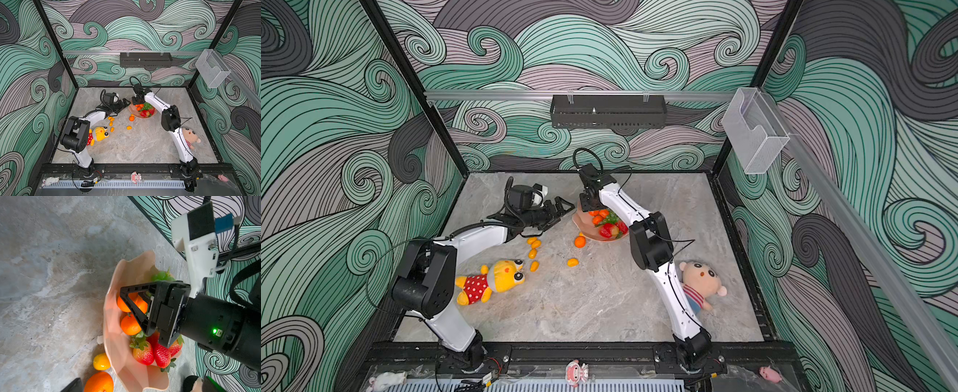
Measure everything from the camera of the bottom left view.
the kumquat at <101, 361> offset from gripper (L/R) - 6.4 cm to the left
